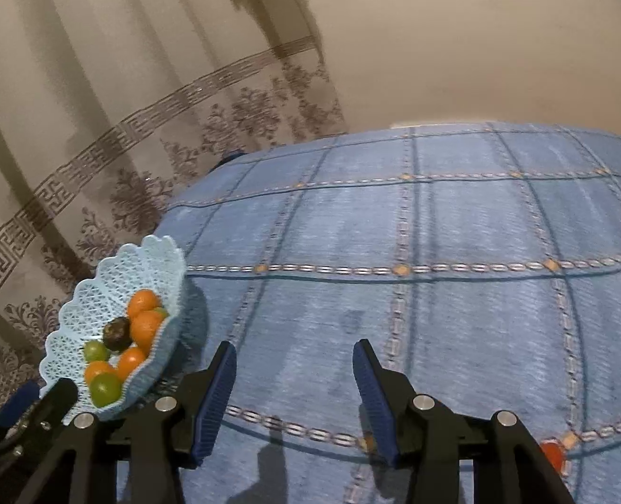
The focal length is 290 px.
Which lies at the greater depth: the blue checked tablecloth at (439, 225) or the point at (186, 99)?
The point at (186, 99)
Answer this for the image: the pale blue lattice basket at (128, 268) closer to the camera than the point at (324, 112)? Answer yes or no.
Yes
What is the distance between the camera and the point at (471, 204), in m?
0.243 m
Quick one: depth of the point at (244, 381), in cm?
19.1 cm
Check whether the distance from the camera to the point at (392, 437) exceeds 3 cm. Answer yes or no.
Yes
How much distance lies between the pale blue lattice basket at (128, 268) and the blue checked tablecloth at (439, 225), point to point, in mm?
340 mm
